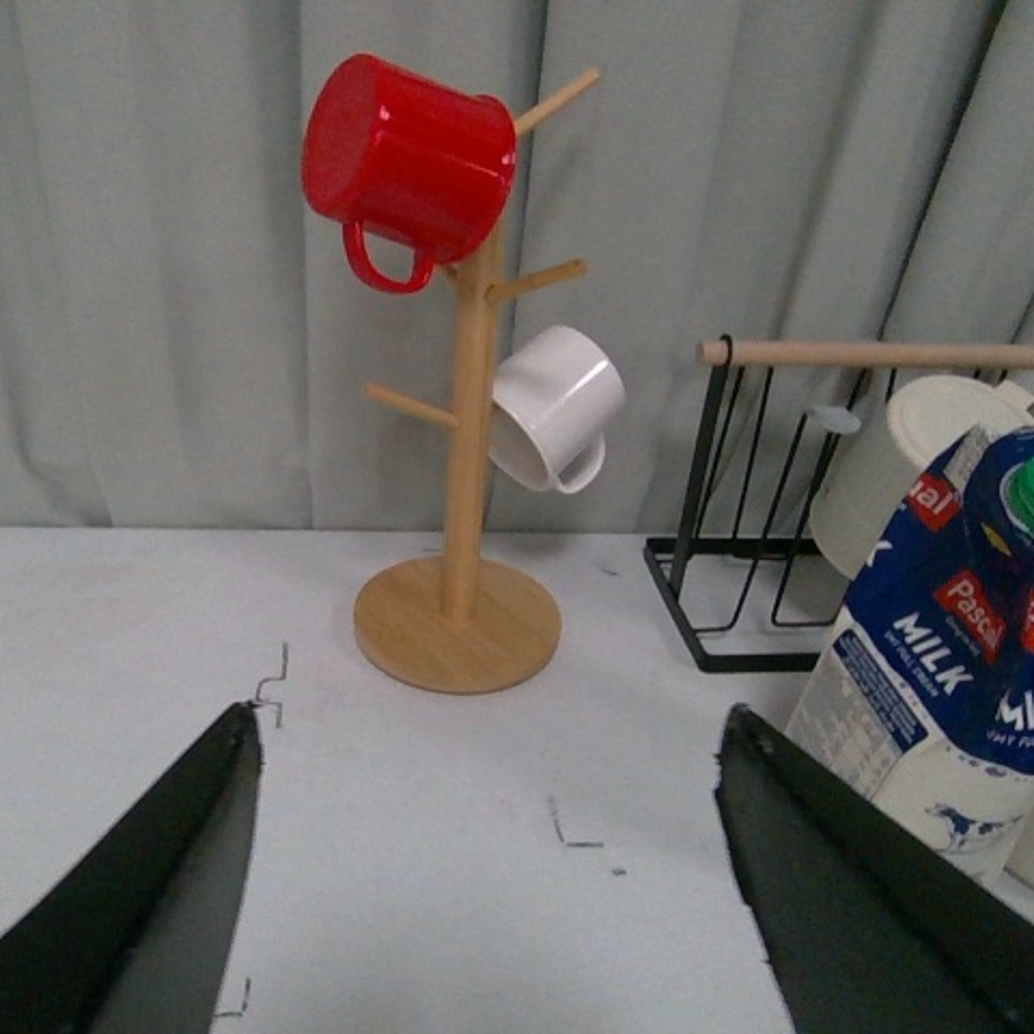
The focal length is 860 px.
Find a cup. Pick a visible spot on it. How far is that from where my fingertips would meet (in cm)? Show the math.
Where the fingertips would meet: pixel (470, 711), depth ≈ 10.2 cm
Cup: pixel (559, 388), depth ≈ 45.8 cm
Ahead = object depth − fingertip depth = 45.8 − 10.2 = 35.6 cm
Right of the fingertips ≈ 7.9 cm
Down from the fingertips ≈ -9.6 cm
Straight-line distance = √(ahead² + right² + down²) = √(35.6² + 7.9² + (-9.6)²) = 37.7 cm
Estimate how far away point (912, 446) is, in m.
0.413
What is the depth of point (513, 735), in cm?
45.5
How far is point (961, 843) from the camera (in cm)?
32.2
